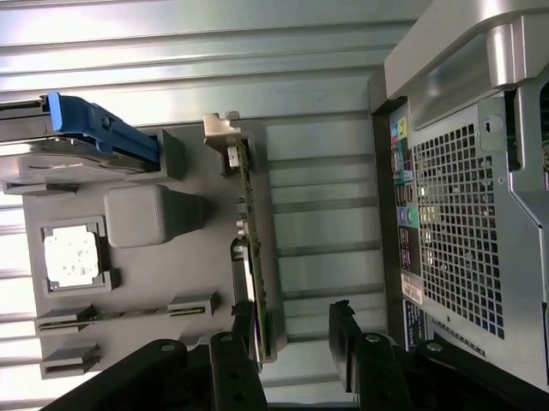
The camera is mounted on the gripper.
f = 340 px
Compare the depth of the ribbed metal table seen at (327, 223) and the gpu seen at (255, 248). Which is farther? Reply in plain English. When the ribbed metal table seen at (327, 223) and the gpu seen at (255, 248) are compared by camera distance, the farther is the ribbed metal table.
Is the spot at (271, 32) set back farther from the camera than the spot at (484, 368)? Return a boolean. True
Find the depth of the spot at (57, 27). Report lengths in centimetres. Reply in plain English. Seen from the camera, the spot at (57, 27) lies at a depth of 30 cm.
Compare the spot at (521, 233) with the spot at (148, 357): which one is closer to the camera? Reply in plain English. The nearer to the camera, of the spot at (521, 233) and the spot at (148, 357), is the spot at (148, 357).
